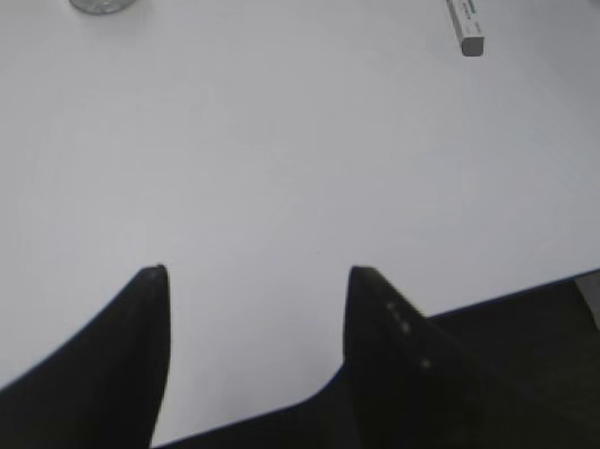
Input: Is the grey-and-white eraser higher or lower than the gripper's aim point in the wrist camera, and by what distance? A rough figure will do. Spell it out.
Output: Up: thirteen millimetres
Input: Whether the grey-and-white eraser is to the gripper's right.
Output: Yes
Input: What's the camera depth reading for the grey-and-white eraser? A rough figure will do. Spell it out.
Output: Four hundred thirty-one millimetres
